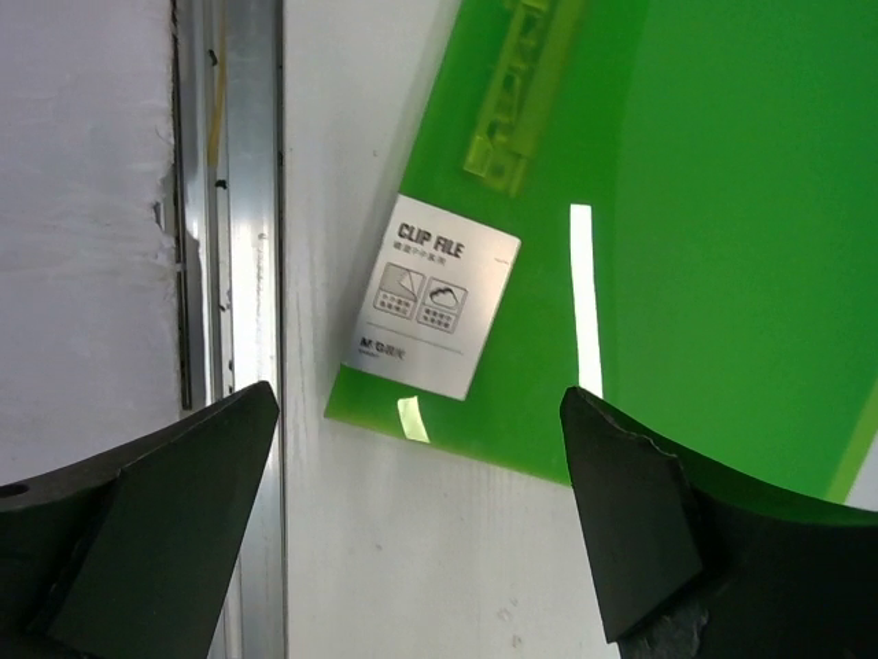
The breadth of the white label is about 2 inches.
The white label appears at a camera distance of 8 inches.
